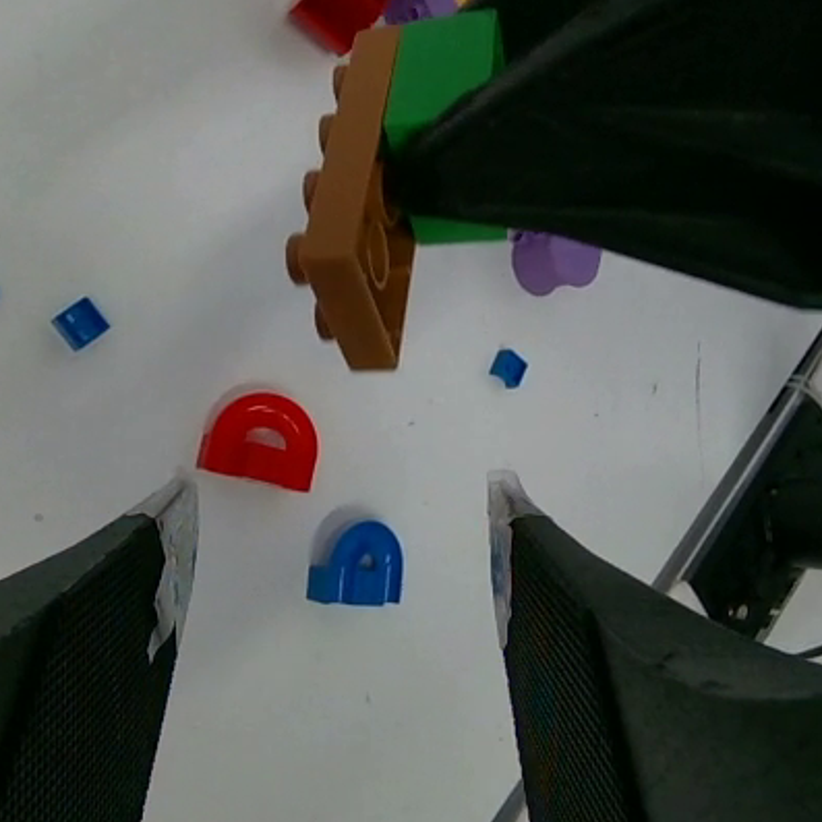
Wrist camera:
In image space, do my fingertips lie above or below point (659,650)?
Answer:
above
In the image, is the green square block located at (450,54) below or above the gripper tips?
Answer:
above
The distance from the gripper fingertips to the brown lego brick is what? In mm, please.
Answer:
46 mm
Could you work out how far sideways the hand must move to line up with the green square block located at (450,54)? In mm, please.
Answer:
20 mm to the right
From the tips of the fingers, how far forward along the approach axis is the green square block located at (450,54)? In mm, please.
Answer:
66 mm
